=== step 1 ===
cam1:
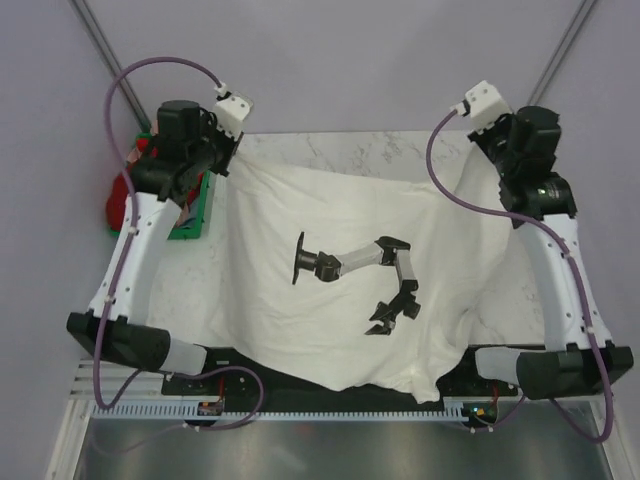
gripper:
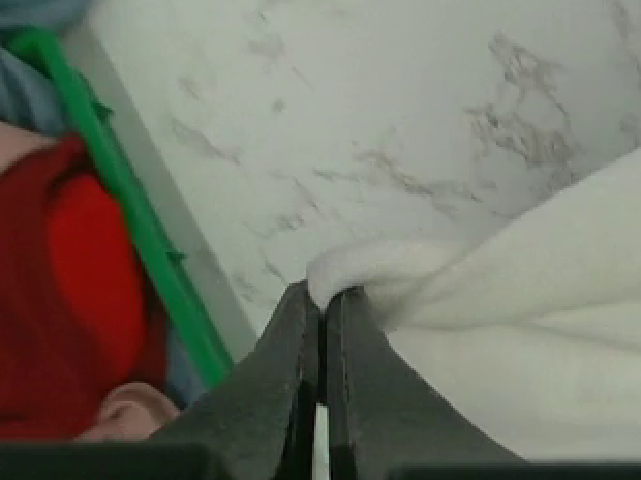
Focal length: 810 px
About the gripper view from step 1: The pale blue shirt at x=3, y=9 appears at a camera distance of 552 mm.
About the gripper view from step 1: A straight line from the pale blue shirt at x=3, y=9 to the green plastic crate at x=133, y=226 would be 191 mm long.
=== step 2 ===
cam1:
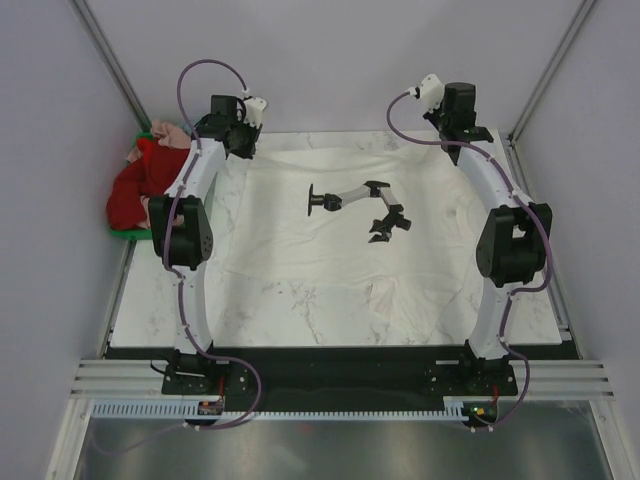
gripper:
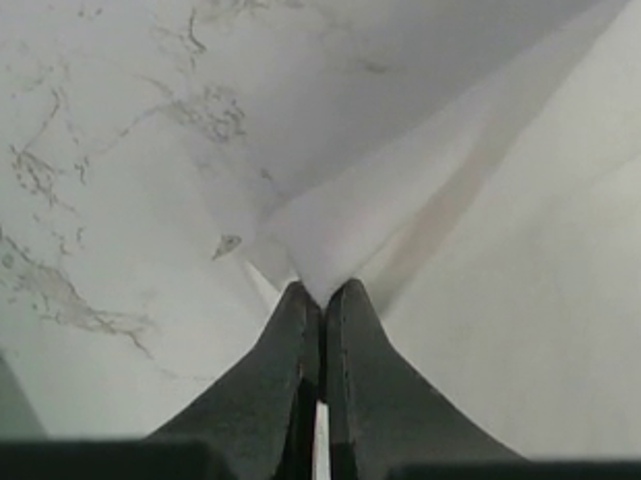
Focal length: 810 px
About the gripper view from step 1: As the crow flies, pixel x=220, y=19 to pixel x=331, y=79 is 100 mm.
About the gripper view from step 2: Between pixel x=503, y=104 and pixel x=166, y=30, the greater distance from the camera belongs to pixel x=166, y=30.
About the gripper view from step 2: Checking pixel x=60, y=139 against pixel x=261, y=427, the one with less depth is pixel x=261, y=427.
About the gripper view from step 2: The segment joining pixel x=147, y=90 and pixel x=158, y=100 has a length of 5 mm.
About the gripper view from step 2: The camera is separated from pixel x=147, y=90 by 270 mm.
